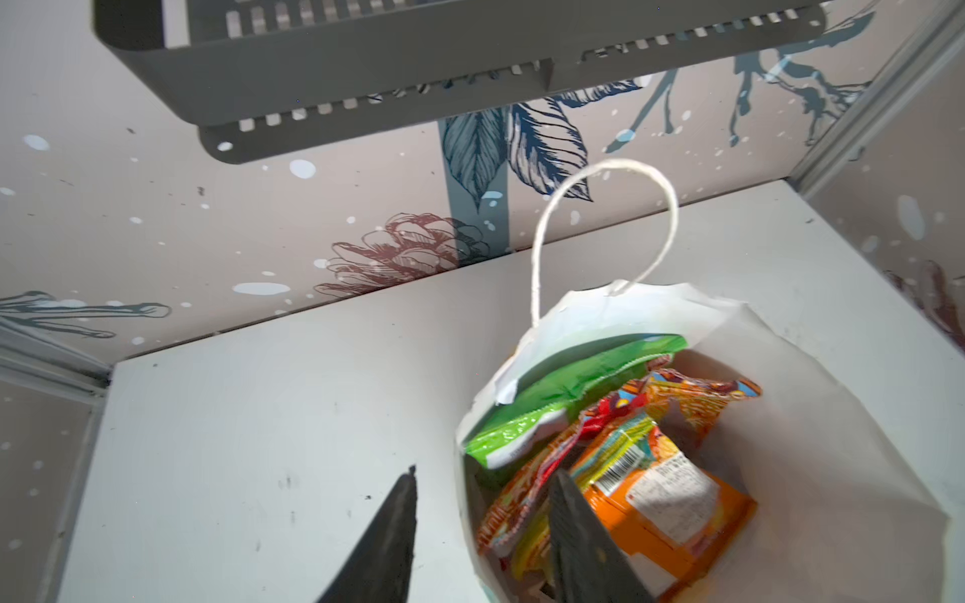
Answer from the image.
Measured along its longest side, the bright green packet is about 16 centimeters.
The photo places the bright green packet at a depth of 23 centimeters.
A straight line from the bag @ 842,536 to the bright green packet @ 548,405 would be 17 centimeters long.
